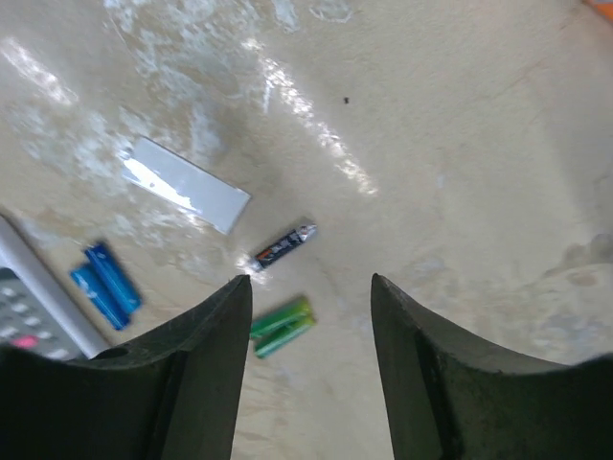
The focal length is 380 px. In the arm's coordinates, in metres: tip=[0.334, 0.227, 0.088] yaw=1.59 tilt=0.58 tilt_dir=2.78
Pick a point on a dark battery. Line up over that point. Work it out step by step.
Dark battery: pixel (283, 247)
Where the gripper would land: (281, 223)
Error right in the picture ≈ 0.001 m
Error up in the picture ≈ -0.014 m
Picture right, in the arm's axes = (cos(yaw), sin(yaw)) = (cos(1.59), sin(1.59)) = (-0.019, 1.000)
Picture up, in the arm's axes = (-sin(yaw), cos(yaw)) = (-1.000, -0.019)
Move = error right · picture right + error up · picture up = 0.001 · (-0.019, 1.000) + (-0.014) · (-1.000, -0.019) = (0.014, 0.001) m
Target = tip + move = (0.334, 0.227) + (0.014, 0.001) = (0.348, 0.228) m
Length of the move = √(0.014² + 0.001²) = 0.014 m
Lined up before the move (within 0.02 m)? 0.014 < 0.02, so yes
